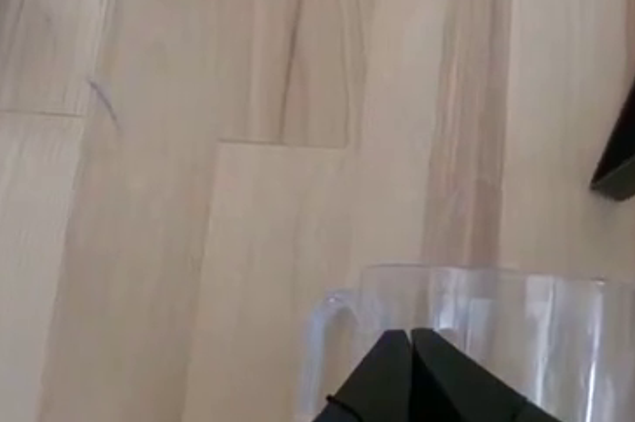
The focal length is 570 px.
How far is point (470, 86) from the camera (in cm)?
18.5
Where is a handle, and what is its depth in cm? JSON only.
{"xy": [339, 299], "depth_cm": 17.7}
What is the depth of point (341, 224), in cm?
18.1
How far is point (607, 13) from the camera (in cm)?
18.7
